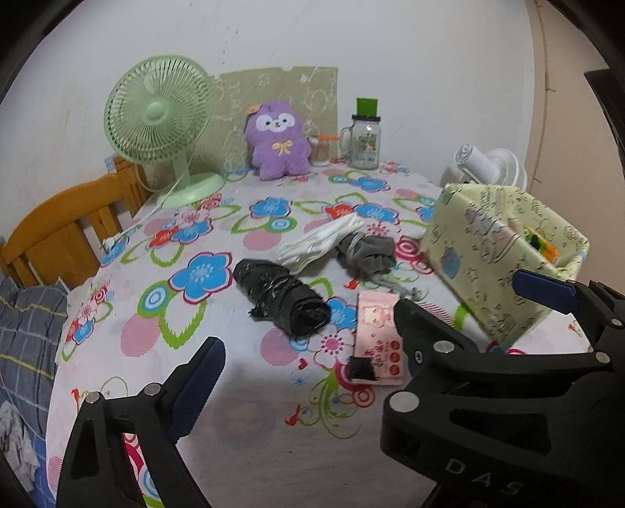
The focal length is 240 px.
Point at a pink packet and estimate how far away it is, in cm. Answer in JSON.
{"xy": [379, 338], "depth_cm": 18.5}
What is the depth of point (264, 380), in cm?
17.0
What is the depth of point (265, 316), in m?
0.212
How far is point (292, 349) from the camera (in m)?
0.192
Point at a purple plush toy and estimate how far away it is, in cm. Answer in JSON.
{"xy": [277, 138], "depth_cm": 46.6}
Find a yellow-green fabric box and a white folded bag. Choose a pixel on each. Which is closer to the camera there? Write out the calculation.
Yellow-green fabric box: pixel (496, 265), depth ≈ 16.4 cm
White folded bag: pixel (320, 242), depth ≈ 21.4 cm
Comparison: 16.4 < 21.4
Closer to the camera: yellow-green fabric box
